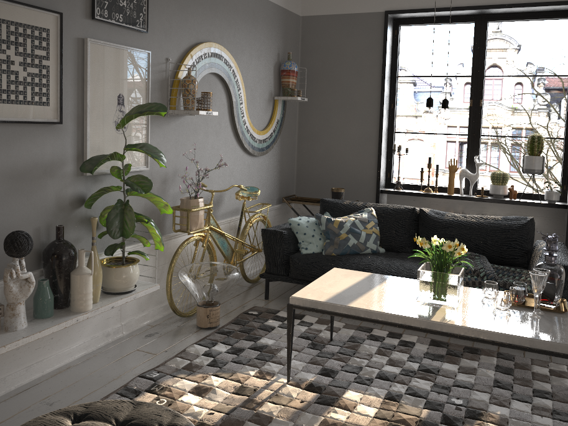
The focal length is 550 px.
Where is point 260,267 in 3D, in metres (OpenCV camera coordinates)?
(-0.24, 0.53, 5.52)

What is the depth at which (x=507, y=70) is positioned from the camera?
108 ft

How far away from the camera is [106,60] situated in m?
3.29

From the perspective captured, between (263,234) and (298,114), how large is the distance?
1984 millimetres

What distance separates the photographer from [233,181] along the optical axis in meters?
4.89

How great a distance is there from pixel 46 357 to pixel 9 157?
45.8 inches

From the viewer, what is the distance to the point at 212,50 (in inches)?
169

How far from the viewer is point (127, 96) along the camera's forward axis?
11.5 ft

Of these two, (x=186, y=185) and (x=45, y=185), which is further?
(x=186, y=185)

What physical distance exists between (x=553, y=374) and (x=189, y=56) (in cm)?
320

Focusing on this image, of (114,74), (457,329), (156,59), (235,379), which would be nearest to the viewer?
(457,329)

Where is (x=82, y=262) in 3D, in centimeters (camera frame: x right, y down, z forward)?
(-108, 26, 299)

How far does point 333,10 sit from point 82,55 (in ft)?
10.9

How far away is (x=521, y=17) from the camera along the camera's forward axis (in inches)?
202

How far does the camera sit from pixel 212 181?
4583 mm

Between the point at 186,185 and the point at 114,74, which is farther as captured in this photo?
the point at 186,185

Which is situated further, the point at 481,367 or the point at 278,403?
the point at 481,367

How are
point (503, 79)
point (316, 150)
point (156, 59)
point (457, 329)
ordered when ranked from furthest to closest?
point (503, 79) > point (316, 150) > point (156, 59) > point (457, 329)

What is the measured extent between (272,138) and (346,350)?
8.29 ft

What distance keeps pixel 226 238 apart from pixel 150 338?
1.07 metres

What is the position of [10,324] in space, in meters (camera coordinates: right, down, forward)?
(-1.32, 0.53, 2.71)

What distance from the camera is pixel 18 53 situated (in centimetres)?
273

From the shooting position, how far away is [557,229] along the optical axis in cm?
536
